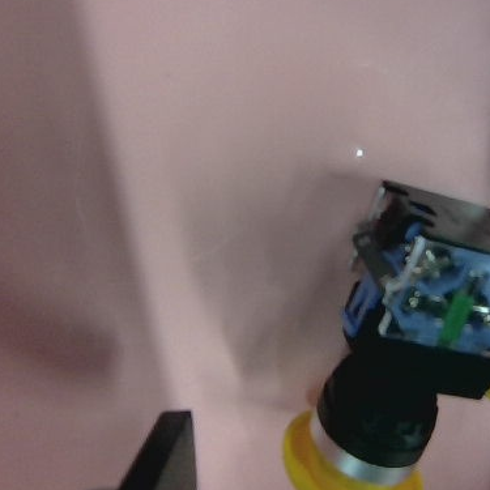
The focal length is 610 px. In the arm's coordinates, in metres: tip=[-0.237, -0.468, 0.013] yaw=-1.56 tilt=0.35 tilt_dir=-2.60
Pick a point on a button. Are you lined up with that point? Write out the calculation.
Button: at (444, 324)
Where the gripper would land: (374, 420)
Offset right in the image ≈ 0.010 m
Offset up in the image ≈ 0.042 m
Image right, in the arm's axes = (cos(yaw), sin(yaw)) = (cos(-1.56), sin(-1.56)) = (0.011, -1.000)
Image up, in the arm's axes = (-sin(yaw), cos(yaw)) = (1.000, 0.011)
Move = offset right × image right + offset up × image up = 0.010 × (0.011, -1.000) + 0.042 × (1.000, 0.011) = (0.042, -0.010) m
New position = tip + move = (-0.237, -0.468) + (0.042, -0.010) = (-0.195, -0.478) m
Length of the move = √(0.042² + (-0.010)²) = 0.043 m
Lined up (within 0.02 m)? 0.043 ≥ 0.02, so no
